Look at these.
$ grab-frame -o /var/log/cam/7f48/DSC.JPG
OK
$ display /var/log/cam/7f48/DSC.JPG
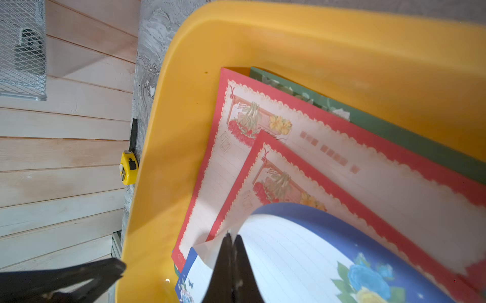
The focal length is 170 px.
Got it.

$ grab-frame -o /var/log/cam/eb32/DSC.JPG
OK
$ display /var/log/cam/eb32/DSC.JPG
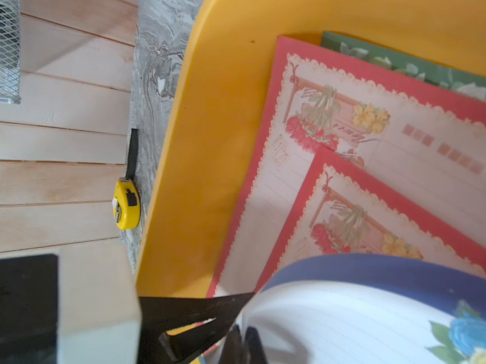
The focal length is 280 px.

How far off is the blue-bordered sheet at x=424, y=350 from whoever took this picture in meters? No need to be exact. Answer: 0.10
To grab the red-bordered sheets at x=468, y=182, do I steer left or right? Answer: right
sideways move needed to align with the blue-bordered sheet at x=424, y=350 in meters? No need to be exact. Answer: right 0.06
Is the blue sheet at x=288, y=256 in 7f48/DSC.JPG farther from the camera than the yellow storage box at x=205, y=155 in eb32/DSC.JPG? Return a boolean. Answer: False
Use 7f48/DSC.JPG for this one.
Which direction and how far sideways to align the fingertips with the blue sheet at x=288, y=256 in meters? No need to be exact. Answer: right 0.04
